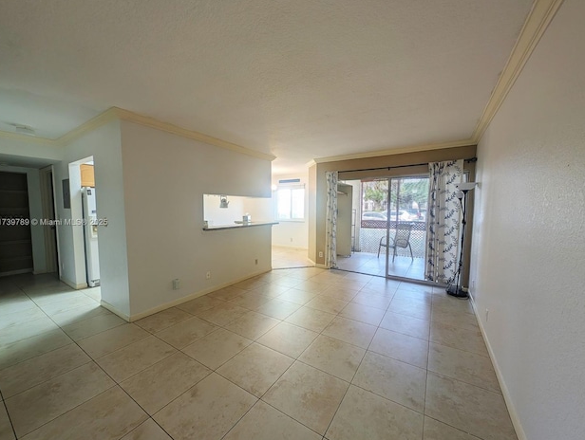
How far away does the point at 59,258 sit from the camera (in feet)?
13.8

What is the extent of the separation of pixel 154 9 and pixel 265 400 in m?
2.59

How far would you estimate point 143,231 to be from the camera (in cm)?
280

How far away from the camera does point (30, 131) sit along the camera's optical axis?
325 cm

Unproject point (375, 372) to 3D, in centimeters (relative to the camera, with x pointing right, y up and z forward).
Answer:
(71, -131, 195)

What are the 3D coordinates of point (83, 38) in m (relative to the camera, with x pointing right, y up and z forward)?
(-1.36, 1.18, 1.47)

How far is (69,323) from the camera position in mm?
2678

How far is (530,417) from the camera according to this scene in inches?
51.0

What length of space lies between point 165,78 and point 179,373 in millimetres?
2526

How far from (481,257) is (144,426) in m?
3.63

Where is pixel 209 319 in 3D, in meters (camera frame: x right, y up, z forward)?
(-1.04, -1.25, 2.81)

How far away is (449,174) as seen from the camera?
3.87m

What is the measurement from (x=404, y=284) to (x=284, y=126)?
346 cm

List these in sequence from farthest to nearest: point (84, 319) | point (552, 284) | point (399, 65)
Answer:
1. point (84, 319)
2. point (399, 65)
3. point (552, 284)

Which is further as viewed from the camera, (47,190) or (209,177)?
(47,190)

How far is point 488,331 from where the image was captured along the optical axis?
228 cm

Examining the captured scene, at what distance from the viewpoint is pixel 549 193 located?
1.24m

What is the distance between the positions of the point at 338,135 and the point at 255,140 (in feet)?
4.36

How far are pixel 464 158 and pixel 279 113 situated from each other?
319cm

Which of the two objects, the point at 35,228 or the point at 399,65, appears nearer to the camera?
the point at 399,65

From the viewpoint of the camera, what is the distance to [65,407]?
1564mm

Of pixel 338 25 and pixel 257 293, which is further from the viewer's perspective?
pixel 257 293

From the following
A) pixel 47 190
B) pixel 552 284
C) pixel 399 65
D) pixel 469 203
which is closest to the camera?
pixel 552 284
